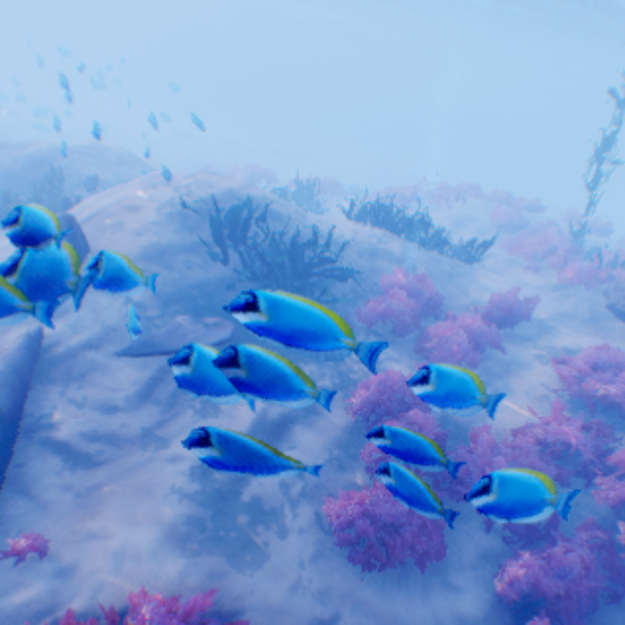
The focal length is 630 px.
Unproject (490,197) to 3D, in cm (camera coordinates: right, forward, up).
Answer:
(791, 2847, 479)

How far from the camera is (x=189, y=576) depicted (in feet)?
21.7

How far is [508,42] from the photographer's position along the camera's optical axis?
218ft

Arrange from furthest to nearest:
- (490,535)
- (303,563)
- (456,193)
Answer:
(456,193), (490,535), (303,563)

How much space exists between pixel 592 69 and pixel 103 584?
8077cm

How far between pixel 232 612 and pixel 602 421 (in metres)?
6.35

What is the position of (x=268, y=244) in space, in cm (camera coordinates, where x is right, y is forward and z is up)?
(-74, 1174, 109)

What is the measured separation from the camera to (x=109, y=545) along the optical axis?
6.81m

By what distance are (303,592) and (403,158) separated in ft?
250

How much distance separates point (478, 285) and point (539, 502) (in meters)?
11.2

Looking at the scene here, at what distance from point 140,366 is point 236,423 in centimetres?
167

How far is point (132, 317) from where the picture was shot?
25.3ft

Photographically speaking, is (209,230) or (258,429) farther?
(209,230)

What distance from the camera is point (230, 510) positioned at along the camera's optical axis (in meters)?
7.45

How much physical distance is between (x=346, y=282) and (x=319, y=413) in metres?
3.97

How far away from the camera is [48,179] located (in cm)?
1861

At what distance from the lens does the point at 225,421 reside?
8.57 metres

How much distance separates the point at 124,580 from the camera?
6.47m

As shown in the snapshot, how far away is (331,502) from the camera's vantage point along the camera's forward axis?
763 cm

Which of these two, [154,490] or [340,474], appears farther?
[340,474]

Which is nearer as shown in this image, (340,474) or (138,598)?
(138,598)

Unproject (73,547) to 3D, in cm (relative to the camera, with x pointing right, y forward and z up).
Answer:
(-260, 675, -261)

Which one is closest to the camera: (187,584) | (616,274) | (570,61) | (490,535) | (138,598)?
(138,598)
